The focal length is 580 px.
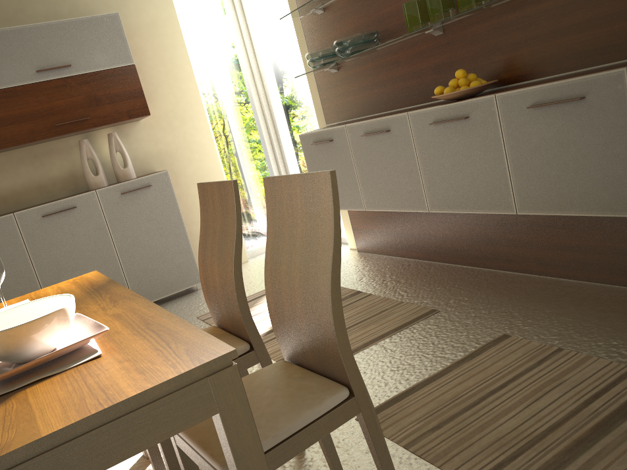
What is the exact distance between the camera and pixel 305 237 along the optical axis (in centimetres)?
156

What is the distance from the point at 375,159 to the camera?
3.55 m

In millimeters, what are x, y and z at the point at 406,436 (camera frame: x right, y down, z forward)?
(328, 708, 2047)

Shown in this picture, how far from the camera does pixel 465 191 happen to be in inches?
118

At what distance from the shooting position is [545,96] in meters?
2.43

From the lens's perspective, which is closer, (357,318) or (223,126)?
(357,318)

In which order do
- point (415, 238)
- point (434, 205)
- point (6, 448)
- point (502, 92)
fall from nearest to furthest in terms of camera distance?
point (6, 448), point (502, 92), point (434, 205), point (415, 238)

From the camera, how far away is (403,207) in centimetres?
347

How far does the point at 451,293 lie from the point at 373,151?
96 centimetres

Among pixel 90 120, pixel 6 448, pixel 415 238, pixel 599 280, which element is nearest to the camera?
pixel 6 448

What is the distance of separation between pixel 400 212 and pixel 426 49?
1.16 meters

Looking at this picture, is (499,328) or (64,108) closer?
(499,328)

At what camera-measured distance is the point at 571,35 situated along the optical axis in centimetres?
261

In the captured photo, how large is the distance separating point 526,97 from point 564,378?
1.18 meters

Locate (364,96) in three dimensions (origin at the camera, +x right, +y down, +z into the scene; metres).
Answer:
(0.35, -0.95, 4.01)

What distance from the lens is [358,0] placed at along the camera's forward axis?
3.75 metres

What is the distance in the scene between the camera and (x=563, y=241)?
3.00m

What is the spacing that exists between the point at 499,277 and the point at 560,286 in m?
0.40

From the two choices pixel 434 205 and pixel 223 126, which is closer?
pixel 434 205

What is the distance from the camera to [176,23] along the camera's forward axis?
4.98m

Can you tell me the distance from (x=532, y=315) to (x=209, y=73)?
3684 millimetres

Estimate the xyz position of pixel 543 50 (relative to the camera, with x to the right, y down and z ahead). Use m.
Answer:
(1.08, -0.87, 2.76)

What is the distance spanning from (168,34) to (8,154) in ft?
5.32
